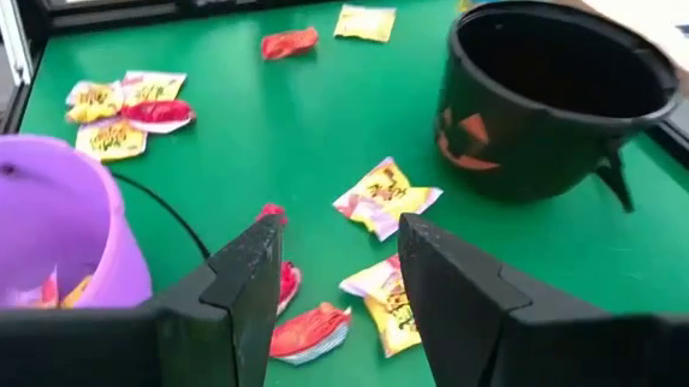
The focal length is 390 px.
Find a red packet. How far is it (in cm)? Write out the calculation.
Pixel: (289, 43)
Endpoints: (262, 49), (317, 37)
Apparent size = sqrt((317 - 262)**2 + (49 - 37)**2) = 56 px
True size ~ 7.9 cm
Distance from the camera = focal length * true size / apparent size = 390 * 7.9 / 56 = 55.0 cm
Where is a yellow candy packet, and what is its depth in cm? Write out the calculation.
Pixel: (148, 85)
Endpoints: (123, 88), (179, 88)
Apparent size = 179 - 123 = 56 px
True size ~ 7.1 cm
Distance from the camera = focal length * true size / apparent size = 390 * 7.1 / 56 = 49.4 cm
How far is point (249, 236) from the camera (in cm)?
8.9
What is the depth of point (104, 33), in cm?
59.1
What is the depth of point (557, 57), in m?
0.40
